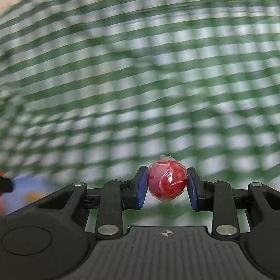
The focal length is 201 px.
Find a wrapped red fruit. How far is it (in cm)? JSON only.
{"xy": [166, 184], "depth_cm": 12.6}
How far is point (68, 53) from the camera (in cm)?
51.7
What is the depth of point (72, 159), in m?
0.38
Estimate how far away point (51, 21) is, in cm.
48.0
